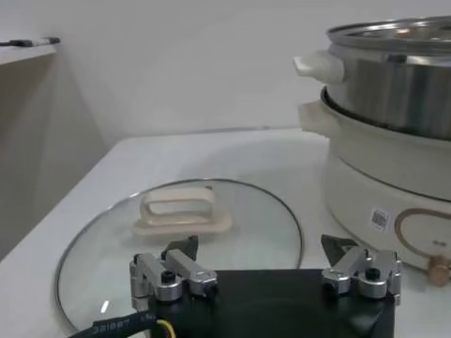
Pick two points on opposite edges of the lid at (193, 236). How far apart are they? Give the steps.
Real size ≈ 29.6 cm
Edges: (55, 276), (289, 209)
Size in pixels = √((289 - 55)² + (276 - 209)²) = 243 px
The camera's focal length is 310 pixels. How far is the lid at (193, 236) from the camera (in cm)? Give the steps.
Depth = focal length × real size / size in pixels = 310 × 29.6 / 243 = 37.8 cm
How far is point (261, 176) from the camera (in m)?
0.519
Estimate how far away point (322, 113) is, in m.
0.350
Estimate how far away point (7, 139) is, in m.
0.735
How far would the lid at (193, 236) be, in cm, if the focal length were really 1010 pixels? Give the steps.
Depth = focal length × real size / size in pixels = 1010 × 29.6 / 243 = 123.0 cm
